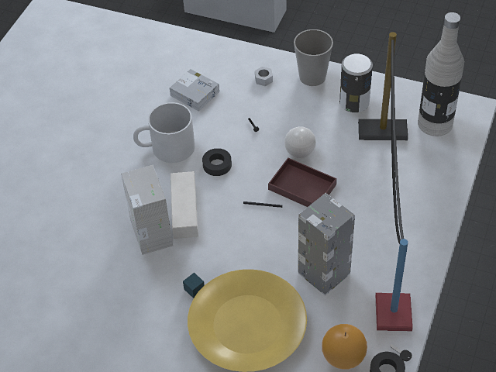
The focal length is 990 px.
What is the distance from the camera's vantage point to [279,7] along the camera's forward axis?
3568 mm

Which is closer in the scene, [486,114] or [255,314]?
[255,314]

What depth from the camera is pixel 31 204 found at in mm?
2056

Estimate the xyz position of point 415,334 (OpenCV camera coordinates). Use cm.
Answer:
(30.8, 27.3, 183.0)

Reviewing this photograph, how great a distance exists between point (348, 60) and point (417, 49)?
4.802 ft

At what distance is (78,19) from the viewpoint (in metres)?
2.42

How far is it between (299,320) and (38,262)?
0.53 m

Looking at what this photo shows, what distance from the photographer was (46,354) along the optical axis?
71.98 inches

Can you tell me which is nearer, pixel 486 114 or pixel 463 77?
pixel 486 114

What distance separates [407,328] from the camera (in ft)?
5.99

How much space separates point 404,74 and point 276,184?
1.51 m

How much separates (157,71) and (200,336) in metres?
0.73

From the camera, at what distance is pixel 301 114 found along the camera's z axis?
219.3 centimetres

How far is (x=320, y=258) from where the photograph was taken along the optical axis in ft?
5.95

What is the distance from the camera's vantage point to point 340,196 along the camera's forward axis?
2042 millimetres

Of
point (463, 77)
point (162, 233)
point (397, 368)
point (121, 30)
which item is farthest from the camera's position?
point (463, 77)

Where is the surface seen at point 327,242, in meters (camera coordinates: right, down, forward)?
(0.141, 0.099, 1.757)
